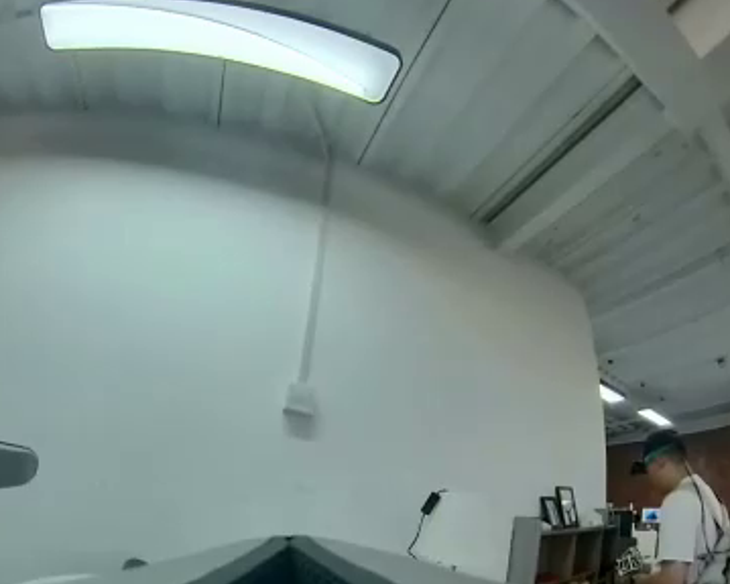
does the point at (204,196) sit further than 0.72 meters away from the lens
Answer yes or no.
yes

